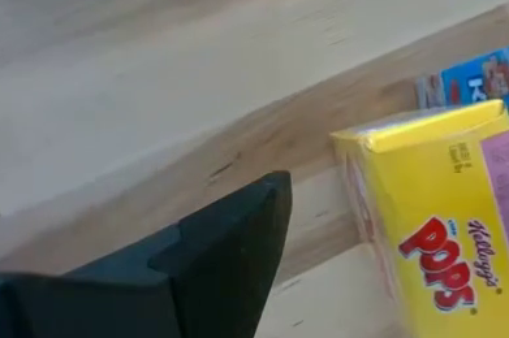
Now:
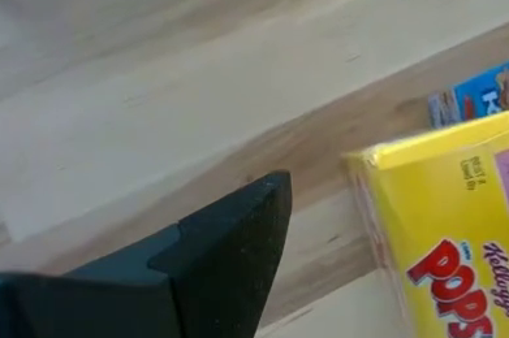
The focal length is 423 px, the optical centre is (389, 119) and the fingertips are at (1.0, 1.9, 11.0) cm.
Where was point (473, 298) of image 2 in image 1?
[457, 269]
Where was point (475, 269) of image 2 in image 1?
[460, 244]
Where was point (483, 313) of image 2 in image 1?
[466, 283]
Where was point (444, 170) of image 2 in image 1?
[434, 155]
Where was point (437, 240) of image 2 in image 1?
[426, 217]
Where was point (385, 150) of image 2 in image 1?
[379, 134]
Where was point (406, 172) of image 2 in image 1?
[399, 155]
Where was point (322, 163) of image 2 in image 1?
[309, 142]
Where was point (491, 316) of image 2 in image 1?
[473, 285]
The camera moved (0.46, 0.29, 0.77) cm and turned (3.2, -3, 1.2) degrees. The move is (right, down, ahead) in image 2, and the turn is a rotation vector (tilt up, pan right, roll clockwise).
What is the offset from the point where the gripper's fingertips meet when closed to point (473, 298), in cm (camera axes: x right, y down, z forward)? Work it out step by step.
Match in image 1: (457, 269)
Lens distortion: small
Without the rotation = (457, 269) rotated by (-3.2, 3, -1.2) degrees = (485, 296)
Parallax in x = 485 − 473 = 12 px
Pixels from centre = 485 − 389 = 96 px
Depth = (focal length × move right − pixels from centre × move ahead) ÷ parallax = (423 × 0.46 − 96 × 0.77) ÷ 12 = (194.58 − 73.92) ÷ 12 = 120.66 ÷ 12 = 10.1 cm
Right of the camera = (x − centre x) × depth ÷ focal length = (473 − 389) × 10.1 ÷ 423 = 2.0 cm
Down from the camera = (y − centre y) × depth ÷ focal length = (298 − 119) × 10.1 ÷ 423 = 4.3 cm
From the fingertips = (right, down, depth) − fingertips = (2.0, 4.3, 10.1) − (1.0, 1.9, 11.0) = (1.0, 2.4, -0.9) cm
Between the fingers? no
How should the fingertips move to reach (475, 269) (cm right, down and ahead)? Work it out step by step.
Match in image 1: (460, 244)
Lens distortion: small
Without the rotation = (460, 244) rotated by (-3.2, 3, -1.2) degrees = (487, 270)
Parallax in x = 487 − 475 = 12 px
Pixels from centre = 487 − 389 = 98 px
Depth = (focal length × move right − pixels from centre × move ahead) ÷ parallax = (423 × 0.46 − 98 × 0.77) ÷ 12 = (194.58 − 75.46) ÷ 12 = 119.12 ÷ 12 = 9.9 cm
Right of the camera = (x − centre x) × depth ÷ focal length = (475 − 389) × 9.9 ÷ 423 = 2.0 cm
Down from the camera = (y − centre y) × depth ÷ focal length = (269 − 119) × 9.9 ÷ 423 = 3.5 cm
From the fingertips = (right, down, depth) − fingertips = (2.0, 3.5, 9.9) − (1.0, 1.9, 11.0) = (1.0, 1.6, -1.1) cm
Between the fingers? maybe
